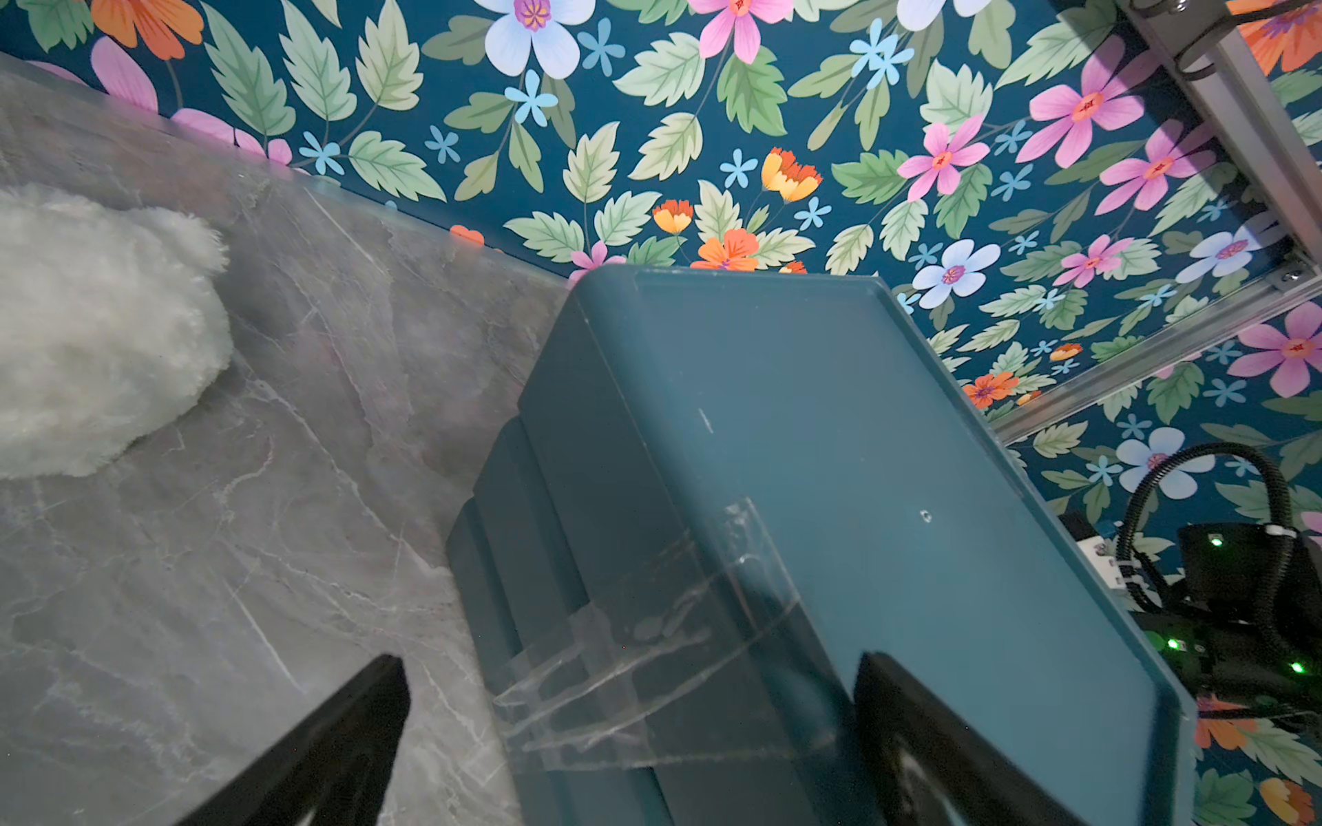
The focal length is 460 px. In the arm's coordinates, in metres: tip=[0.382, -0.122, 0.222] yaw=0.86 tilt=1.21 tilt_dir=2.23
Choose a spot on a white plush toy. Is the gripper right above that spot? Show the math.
White plush toy: pixel (117, 345)
Spot straight below the gripper: (444, 762)
Error right in the picture ≈ -0.170 m
Error up in the picture ≈ 0.110 m
Picture right, in the arm's axes = (cos(yaw), sin(yaw)) = (cos(0.86), sin(0.86)) = (0.652, 0.758)
Picture up, in the arm's axes = (-sin(yaw), cos(yaw)) = (-0.758, 0.652)
Move = error right * picture right + error up * picture up = -0.170 * (0.652, 0.758) + 0.110 * (-0.758, 0.652) = (-0.194, -0.057) m
Target = tip + move = (0.382, -0.122) + (-0.194, -0.057) = (0.188, -0.179) m
Distance to move = sqrt((-0.194)^2 + (-0.057)^2) = 0.202 m
Lined up (within 0.02 m)? 0.202 >= 0.02, so no
